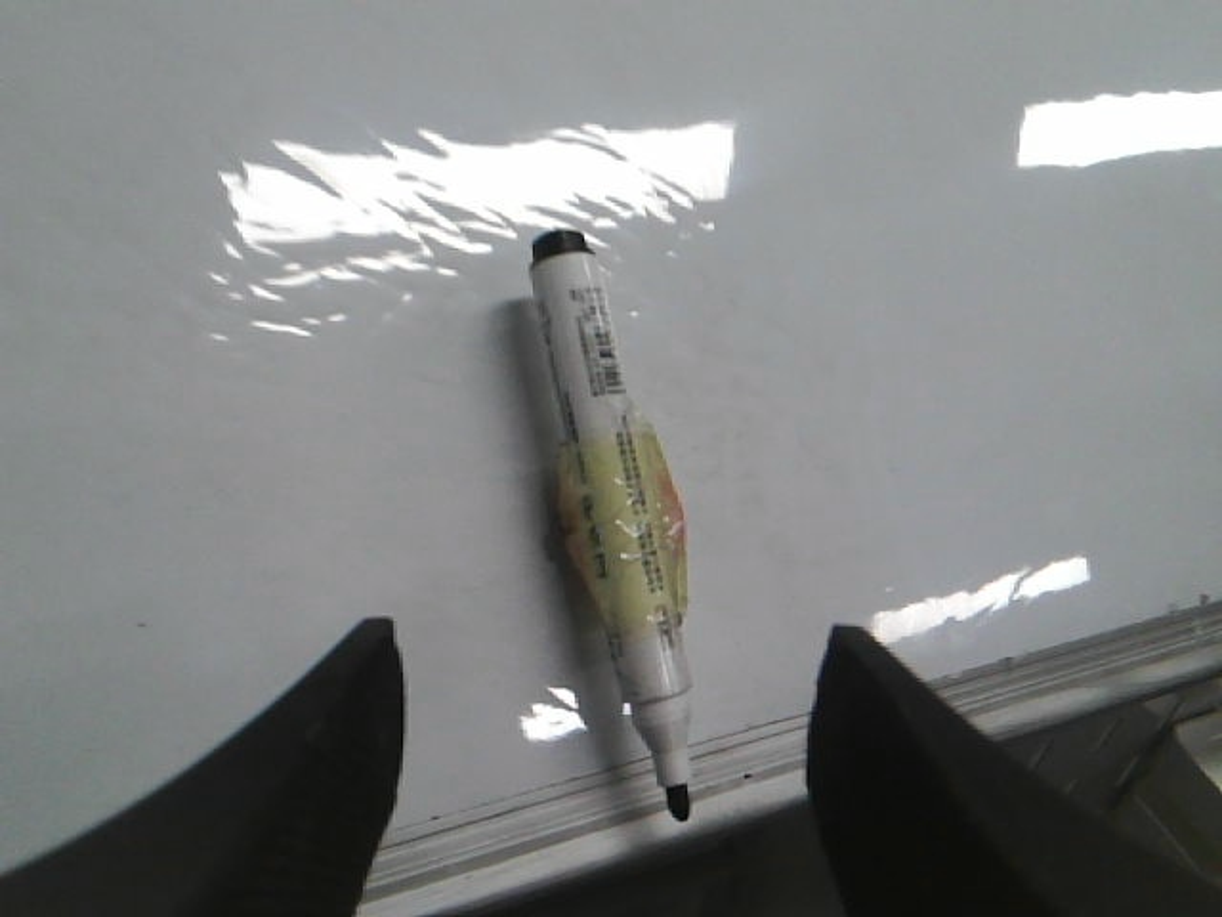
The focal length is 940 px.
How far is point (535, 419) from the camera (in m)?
0.217
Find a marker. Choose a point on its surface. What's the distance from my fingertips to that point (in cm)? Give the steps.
Where the fingertips would meet: pixel (608, 688), depth ≈ 11.6 cm
Marker: pixel (611, 516), depth ≈ 20.3 cm
Ahead = object depth - fingertip depth = 20.3 - 11.6 = 8.7 cm
Right of the fingertips ≈ 0.0 cm
Down from the fingertips ≈ -1.2 cm
Straight-line distance = sqrt(ahead^2 + right^2 + down^2) = sqrt(8.7^2 + 0.0^2 + (-1.2)^2) = 8.8 cm
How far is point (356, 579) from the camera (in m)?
0.197
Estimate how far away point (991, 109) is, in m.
0.278
